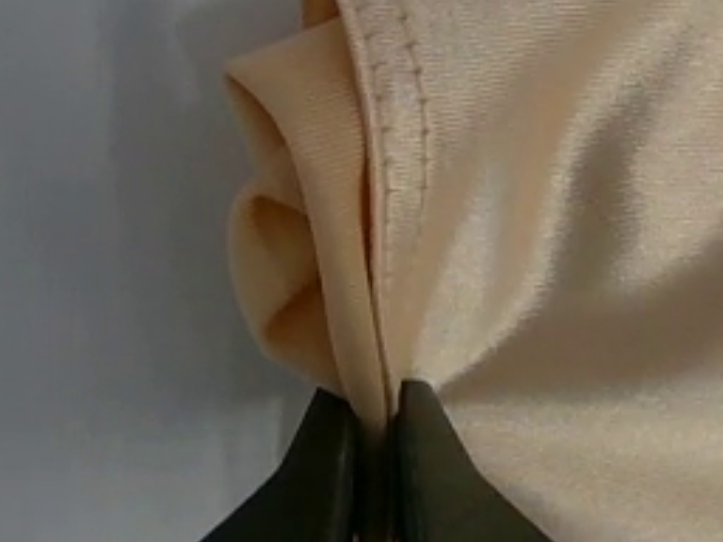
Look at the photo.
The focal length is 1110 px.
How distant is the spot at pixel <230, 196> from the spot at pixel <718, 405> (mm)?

approx 75 mm

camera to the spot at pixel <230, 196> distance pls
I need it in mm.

147 mm, roughly.

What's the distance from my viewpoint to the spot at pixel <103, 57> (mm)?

It's roughly 137 mm from the lens.

